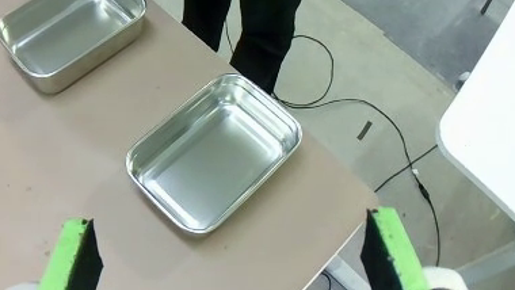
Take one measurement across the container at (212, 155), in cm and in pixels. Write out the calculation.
Physical span ≈ 18.2 cm
Edge pixels: (157, 206), (267, 96)
Span in the image = sqrt((267 - 157)^2 + (206 - 96)^2) = 156 px
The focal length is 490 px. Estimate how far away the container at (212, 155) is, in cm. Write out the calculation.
Distance = focal length * physical span / span in the image = 490 * 18.2 / 156 = 57.2 cm
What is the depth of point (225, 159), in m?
0.591
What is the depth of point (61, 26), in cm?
67.8
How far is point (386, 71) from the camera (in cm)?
179.9
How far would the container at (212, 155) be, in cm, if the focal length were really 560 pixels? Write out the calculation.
Distance = focal length * physical span / span in the image = 560 * 18.2 / 156 = 65.3 cm
